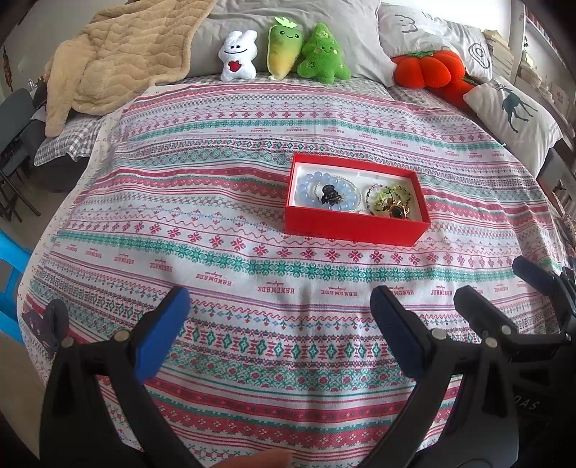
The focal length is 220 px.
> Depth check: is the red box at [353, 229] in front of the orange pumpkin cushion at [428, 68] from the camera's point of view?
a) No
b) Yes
b) Yes
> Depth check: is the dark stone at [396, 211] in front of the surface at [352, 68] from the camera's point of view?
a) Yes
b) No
a) Yes
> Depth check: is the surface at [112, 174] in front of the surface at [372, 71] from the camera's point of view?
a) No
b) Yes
b) Yes
